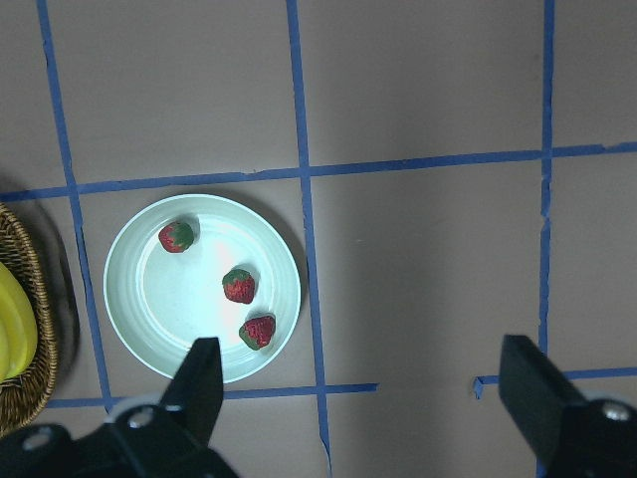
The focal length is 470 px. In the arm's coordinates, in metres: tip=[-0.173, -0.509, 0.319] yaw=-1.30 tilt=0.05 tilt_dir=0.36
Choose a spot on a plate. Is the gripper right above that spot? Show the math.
Plate: pixel (150, 308)
Spot straight below the gripper: (346, 227)
Gap right in the picture ~ -0.204 m
Gap up in the picture ~ -0.081 m
Picture right, in the arm's axes = (cos(yaw), sin(yaw)) = (cos(-1.30), sin(-1.30)) = (0.267, -0.964)
Picture up, in the arm's axes = (-sin(yaw), cos(yaw)) = (0.964, 0.267)
Move = gap right * picture right + gap up * picture up = -0.204 * (0.267, -0.964) + (-0.081) * (0.964, 0.267) = (-0.133, 0.175) m
Goal = tip + move = (-0.173, -0.509) + (-0.133, 0.175) = (-0.306, -0.334) m
Length of the move = sqrt((-0.133)**2 + 0.175**2) = 0.220 m
Lined up (within 0.02 m)? 0.220 >= 0.02, so no
